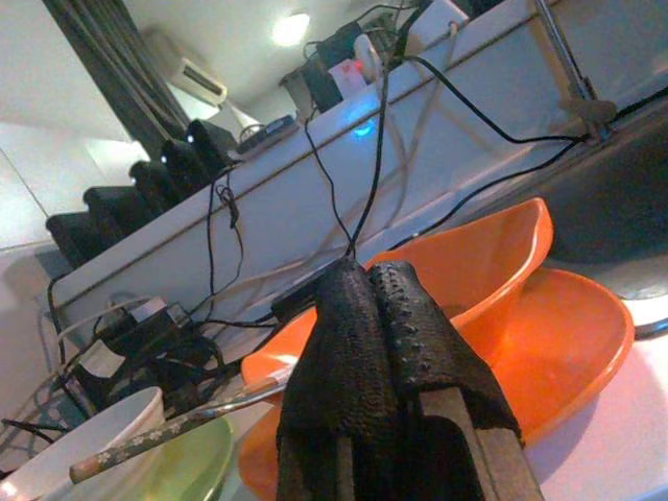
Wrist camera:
[request] How much farther off is the surface at (180, 205) than the surface at (433, 341) in cm? No need to be exact.
[reply] Approx. 57 cm
[request] If I'm looking through this camera, how far away is the orange plate at (564, 356) in cm? No need to be exact.
[reply] Approx. 19 cm
[request] Can you tell how far the surface at (29, 401) is from the camera in cm? No need to be exact.
[reply] Approx. 58 cm
